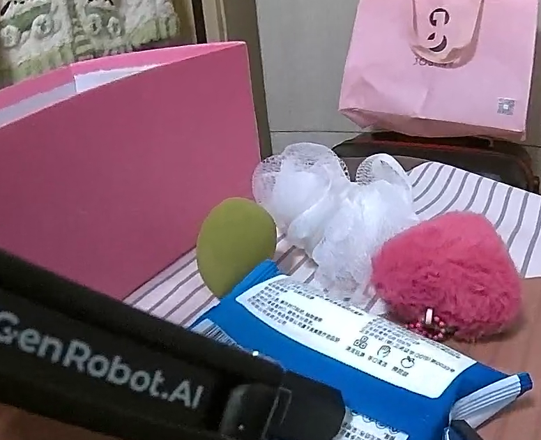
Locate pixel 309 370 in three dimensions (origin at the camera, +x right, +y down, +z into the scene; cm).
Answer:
(1.1, 4.4, 14.9)

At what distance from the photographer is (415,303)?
0.201 metres

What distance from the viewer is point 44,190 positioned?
22.1 centimetres

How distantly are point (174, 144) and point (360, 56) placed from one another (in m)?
0.653

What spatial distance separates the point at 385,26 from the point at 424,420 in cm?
82.8

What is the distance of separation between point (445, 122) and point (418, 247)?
63.7cm

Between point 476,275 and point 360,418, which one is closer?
point 360,418

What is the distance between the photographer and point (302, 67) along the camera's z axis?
3.434 feet

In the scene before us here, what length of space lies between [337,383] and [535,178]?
31.09 inches

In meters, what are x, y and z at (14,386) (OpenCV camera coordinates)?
(-0.036, 0.021, 0.063)

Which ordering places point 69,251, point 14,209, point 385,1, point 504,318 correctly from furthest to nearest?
point 385,1 → point 69,251 → point 14,209 → point 504,318

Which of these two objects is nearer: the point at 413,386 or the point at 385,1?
the point at 413,386

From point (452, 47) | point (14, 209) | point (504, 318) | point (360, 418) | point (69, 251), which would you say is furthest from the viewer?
point (452, 47)

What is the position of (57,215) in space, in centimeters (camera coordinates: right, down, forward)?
(-9.9, -0.5, 22.9)

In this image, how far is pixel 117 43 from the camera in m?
1.134

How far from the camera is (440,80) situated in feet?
2.575

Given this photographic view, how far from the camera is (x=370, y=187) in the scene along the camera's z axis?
256 mm

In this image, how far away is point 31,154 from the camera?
21.2 cm

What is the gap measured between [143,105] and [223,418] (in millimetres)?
207

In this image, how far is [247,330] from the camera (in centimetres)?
18.0

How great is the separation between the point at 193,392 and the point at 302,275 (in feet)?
0.592

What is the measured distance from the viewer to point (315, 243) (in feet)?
0.812
